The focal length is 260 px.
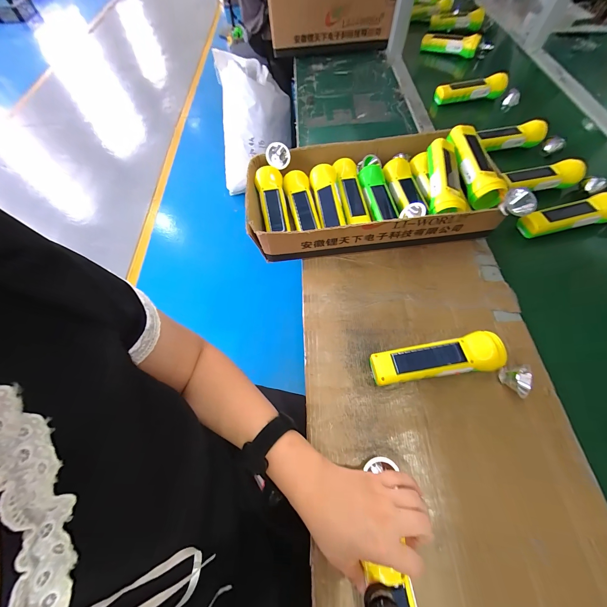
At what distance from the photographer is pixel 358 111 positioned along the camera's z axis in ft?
2.288

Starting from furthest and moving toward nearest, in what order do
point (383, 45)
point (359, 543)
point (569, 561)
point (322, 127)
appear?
1. point (383, 45)
2. point (322, 127)
3. point (569, 561)
4. point (359, 543)

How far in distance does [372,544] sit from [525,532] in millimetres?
206

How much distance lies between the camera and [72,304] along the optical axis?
0.160 meters

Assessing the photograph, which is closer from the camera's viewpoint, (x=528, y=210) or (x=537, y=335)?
(x=528, y=210)

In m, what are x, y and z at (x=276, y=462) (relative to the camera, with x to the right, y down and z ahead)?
(-0.028, 0.165, 0.272)

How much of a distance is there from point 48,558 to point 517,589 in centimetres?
41.7

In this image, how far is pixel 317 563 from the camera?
284 millimetres

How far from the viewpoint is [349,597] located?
271mm

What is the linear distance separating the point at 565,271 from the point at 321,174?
0.825 metres

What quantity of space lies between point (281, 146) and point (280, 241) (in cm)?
20.3

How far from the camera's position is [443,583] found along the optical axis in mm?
273

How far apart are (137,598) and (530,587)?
37.8 centimetres

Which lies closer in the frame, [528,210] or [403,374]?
[403,374]

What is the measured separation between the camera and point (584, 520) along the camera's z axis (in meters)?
0.291

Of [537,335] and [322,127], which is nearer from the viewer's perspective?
[322,127]

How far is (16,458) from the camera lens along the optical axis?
13.1 centimetres

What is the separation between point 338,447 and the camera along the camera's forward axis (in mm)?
332

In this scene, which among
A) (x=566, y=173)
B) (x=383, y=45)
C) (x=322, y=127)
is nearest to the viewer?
(x=566, y=173)

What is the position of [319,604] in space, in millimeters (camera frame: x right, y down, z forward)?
(17, 313, 272)

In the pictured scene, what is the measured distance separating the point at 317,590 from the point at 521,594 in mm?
212

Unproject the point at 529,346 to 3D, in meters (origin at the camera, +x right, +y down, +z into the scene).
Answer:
(0.323, 0.061, 0.375)

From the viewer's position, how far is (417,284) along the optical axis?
0.444 metres
